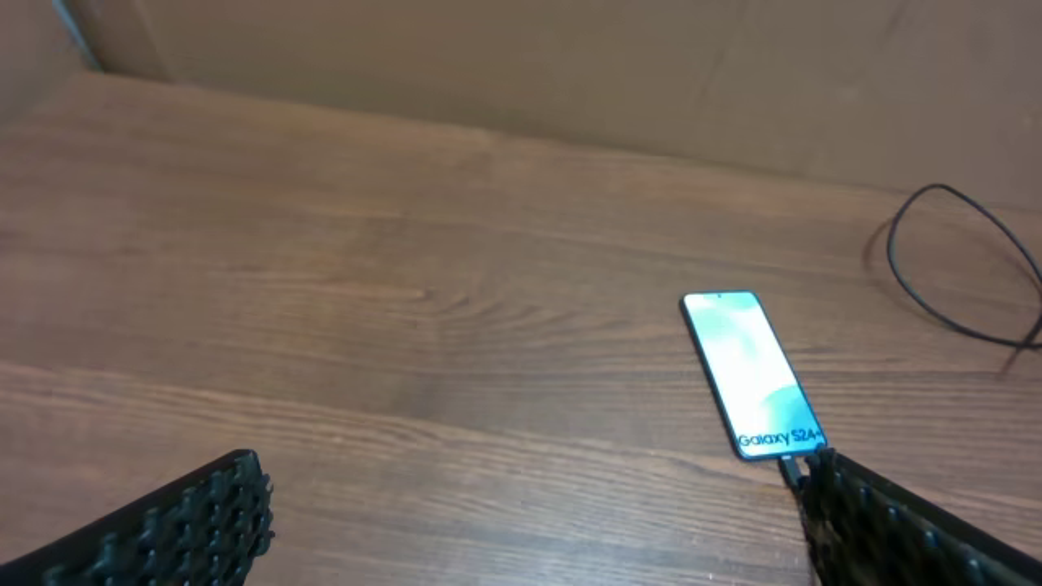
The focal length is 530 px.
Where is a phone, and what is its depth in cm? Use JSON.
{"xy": [757, 389], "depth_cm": 43.6}
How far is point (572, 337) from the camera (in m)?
0.46
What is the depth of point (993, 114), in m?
0.56
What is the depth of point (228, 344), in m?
0.42
